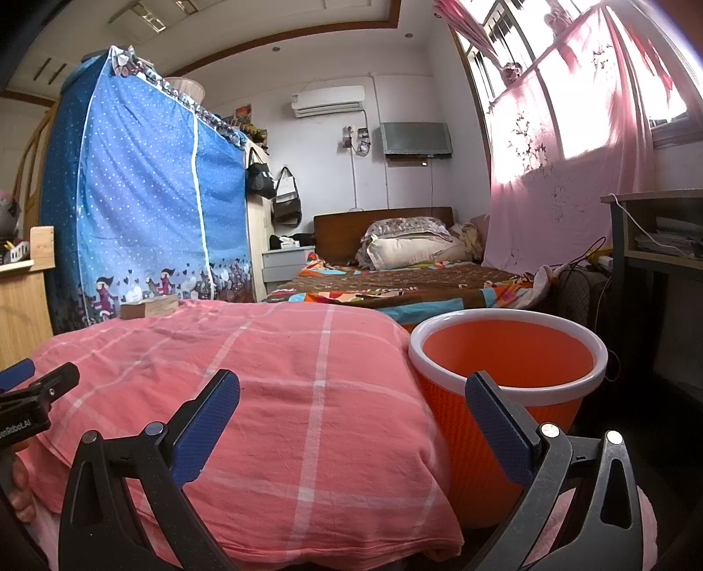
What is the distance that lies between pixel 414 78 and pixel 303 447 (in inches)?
134.23

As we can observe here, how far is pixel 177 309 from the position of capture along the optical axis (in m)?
0.483

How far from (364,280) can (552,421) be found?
1.440 metres

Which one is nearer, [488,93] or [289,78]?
[488,93]

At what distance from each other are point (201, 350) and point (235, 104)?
136.26 inches

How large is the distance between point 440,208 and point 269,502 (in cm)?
278.3

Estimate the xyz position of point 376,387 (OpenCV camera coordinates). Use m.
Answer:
(0.024, 0.079, 0.220)

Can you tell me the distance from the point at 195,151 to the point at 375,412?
1.595 m

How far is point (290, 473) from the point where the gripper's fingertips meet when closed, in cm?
8.6

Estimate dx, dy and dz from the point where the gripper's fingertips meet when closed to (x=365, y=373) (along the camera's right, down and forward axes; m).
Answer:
(0.014, 0.035, 0.108)

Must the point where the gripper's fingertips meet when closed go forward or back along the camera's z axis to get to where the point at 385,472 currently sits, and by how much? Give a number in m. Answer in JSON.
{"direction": "forward", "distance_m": 0.020}

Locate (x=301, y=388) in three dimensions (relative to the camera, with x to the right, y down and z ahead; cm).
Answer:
(-3.9, 7.8, 21.3)

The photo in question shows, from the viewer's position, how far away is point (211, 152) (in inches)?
53.51

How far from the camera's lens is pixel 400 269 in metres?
1.961

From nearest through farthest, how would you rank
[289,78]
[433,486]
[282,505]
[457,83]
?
[282,505] < [433,486] < [457,83] < [289,78]

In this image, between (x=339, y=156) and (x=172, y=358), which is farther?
(x=339, y=156)

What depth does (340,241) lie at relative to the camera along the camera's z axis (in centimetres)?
255.3

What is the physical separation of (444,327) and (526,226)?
1308 millimetres

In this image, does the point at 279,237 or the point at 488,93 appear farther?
the point at 279,237

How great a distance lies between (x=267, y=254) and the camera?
2.313m

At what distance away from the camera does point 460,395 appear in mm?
216

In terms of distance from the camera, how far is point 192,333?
30.4cm

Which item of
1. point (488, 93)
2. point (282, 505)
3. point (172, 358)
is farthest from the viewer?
point (488, 93)

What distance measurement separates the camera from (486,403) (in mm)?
87

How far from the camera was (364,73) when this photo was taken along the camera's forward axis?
2.321 metres

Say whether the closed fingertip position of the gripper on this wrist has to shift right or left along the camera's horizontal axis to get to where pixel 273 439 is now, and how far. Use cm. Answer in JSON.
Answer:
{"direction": "left", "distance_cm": 5.3}

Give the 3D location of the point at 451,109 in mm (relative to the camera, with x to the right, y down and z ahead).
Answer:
(1016, -1811, 2067)
